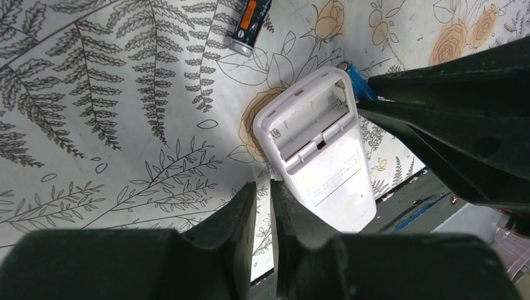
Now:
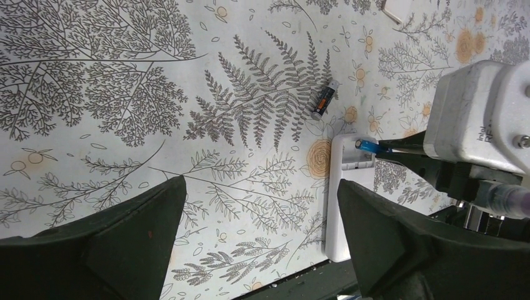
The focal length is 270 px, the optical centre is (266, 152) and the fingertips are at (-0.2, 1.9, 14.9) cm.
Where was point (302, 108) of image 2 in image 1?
[204, 33]
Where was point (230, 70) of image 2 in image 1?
out of view
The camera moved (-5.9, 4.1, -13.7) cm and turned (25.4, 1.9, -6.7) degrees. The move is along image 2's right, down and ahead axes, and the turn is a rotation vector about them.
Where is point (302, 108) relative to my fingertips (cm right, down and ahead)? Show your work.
Match in image 1: (204, 33)
Lens distortion: small
Corrected for the turn = (204, 33) rotated by (-25.4, -1.9, 6.7) degrees = (207, 153)
Disparity in x = 207 - 302 = -95 px
Pixels from centre = 207 - 266 = -59 px
Depth = (focal length * move right - pixels from centre * move ahead) / disparity = (270 * (-5.9) - (-59) * (-13.7)) / (-95) = (-1593 - 808.3) / (-95) = -2401.3 / (-95) = 25.3 cm
Right of the camera = (x - centre x) * depth / focal length = (302 - 266) * 25.3 / 270 = 3.4 cm
Down from the camera = (y - centre y) * depth / focal length = (108 - 152) * 25.3 / 270 = -4.1 cm
Offset = (right, down, depth) - fingertips = (3.4, -4.1, 25.3) - (-0.2, 1.9, 14.9) = (3.6, -6.0, 10.4) cm
Between the fingers? no
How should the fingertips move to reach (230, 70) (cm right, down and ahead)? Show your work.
Match in image 1: out of view, so can't triangulate
Estimated depth ≈ 21.2 cm
Right of the camera = (x - centre x) * depth / focal length = (230 - 266) * 21.2 / 270 = -2.8 cm
Down from the camera = (y - centre y) * depth / focal length = (70 - 152) * 21.2 / 270 = -6.4 cm
Offset = (right, down, depth) - fingertips = (-2.8, -6.4, 21.2) - (-0.2, 1.9, 14.9) = (-2.6, -8.3, 6.3) cm
Between the fingers? no
